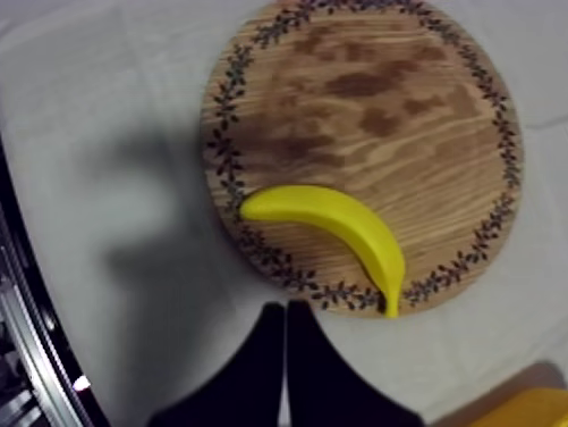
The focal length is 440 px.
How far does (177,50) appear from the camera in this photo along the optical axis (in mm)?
347

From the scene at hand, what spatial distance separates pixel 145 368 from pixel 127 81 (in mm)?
236

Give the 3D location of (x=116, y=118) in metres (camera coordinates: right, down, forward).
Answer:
(-0.137, -0.077, 0.336)

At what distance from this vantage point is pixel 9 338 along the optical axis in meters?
0.310

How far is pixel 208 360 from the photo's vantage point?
340 millimetres

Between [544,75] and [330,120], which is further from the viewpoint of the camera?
[544,75]

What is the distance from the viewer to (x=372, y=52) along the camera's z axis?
0.376 metres

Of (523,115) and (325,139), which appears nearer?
(325,139)

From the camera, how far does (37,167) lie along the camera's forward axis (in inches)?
12.69

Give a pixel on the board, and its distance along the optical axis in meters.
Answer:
(386, 103), 0.374 meters

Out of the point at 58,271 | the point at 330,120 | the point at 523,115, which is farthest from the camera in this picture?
the point at 523,115

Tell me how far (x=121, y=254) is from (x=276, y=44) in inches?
8.46

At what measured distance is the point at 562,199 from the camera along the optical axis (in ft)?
1.325

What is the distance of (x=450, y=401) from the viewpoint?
374 mm

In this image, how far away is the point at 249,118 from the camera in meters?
0.350

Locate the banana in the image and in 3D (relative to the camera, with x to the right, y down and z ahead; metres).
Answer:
(346, 227), at (0.047, 0.011, 0.328)

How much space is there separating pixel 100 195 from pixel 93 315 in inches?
3.78

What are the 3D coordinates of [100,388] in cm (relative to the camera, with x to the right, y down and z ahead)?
(-15.4, 14.5, 32.3)

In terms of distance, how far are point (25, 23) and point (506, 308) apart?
529 millimetres
